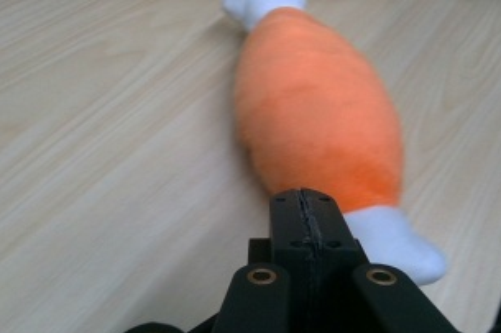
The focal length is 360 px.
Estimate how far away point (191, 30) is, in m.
0.229
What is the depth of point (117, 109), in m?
0.192
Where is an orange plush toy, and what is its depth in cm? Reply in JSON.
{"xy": [317, 118], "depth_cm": 15.1}
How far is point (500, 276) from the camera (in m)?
0.181
